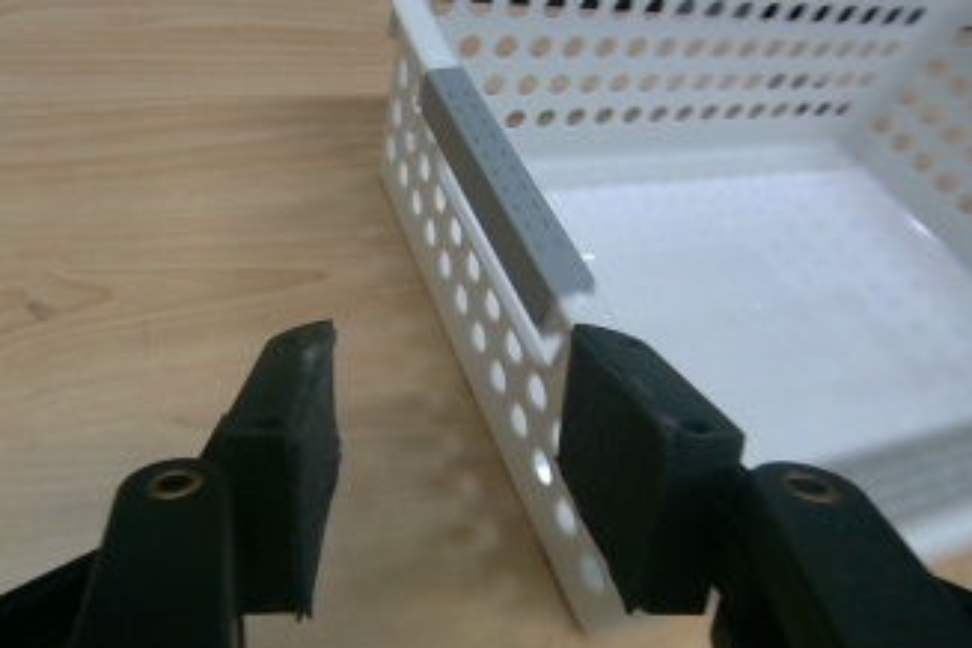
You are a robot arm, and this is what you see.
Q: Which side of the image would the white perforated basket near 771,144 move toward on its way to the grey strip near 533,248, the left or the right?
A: left
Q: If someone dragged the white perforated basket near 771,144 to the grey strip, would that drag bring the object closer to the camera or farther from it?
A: closer
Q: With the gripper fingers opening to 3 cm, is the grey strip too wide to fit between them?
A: no
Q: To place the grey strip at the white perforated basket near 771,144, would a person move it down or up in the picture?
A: up
